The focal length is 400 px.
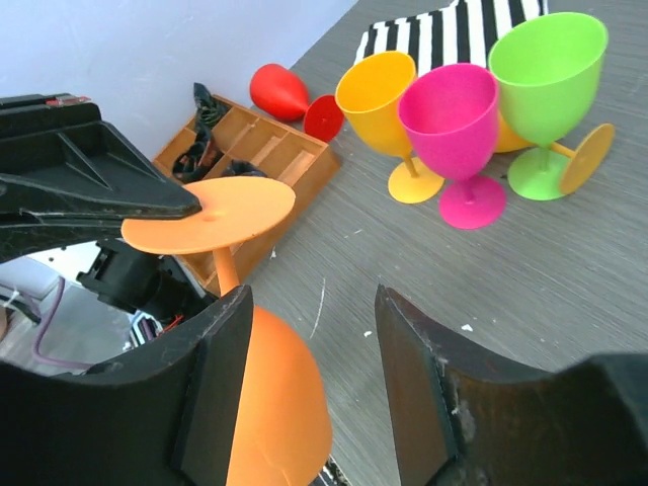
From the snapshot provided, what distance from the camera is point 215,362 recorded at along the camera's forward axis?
97mm

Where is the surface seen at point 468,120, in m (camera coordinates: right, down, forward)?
(0.147, -0.124, 0.387)

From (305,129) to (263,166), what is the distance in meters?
0.085

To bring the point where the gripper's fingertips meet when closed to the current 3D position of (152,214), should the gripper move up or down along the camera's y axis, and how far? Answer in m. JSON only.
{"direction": "up", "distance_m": 0.033}

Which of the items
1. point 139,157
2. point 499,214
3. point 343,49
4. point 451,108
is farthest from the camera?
point 343,49

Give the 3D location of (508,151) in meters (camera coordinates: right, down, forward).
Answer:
(0.229, -0.116, 0.475)

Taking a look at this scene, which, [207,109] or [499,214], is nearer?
[499,214]

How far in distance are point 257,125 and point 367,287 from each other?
0.350 meters

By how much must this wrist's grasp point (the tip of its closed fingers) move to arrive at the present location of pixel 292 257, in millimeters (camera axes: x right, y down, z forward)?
(-34, -4, 400)

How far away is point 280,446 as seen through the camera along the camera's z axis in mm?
208

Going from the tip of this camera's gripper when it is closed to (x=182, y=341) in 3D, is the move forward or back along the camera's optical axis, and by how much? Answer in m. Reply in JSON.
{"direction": "back", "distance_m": 0.059}

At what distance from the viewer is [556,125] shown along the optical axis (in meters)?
0.339

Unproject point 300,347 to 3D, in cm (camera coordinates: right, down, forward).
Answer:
(-1.0, 5.5, 22.0)

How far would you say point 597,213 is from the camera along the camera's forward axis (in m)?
0.398

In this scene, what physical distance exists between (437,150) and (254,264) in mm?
318

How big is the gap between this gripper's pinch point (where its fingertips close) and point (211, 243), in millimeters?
45

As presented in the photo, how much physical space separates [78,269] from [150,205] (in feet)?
1.217

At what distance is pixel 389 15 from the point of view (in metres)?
0.714

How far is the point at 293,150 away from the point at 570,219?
392 mm

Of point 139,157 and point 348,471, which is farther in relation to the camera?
point 348,471

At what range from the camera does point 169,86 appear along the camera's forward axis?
28.33 inches

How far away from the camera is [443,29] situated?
0.617 metres

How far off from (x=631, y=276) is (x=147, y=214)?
40.8cm

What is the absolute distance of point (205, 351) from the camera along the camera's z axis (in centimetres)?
8.9

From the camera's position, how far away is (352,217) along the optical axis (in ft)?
1.756

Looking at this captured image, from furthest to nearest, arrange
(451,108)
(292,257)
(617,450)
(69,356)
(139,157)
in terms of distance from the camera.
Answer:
(69,356) > (292,257) > (451,108) > (139,157) > (617,450)

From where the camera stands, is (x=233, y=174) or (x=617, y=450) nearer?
(x=617, y=450)
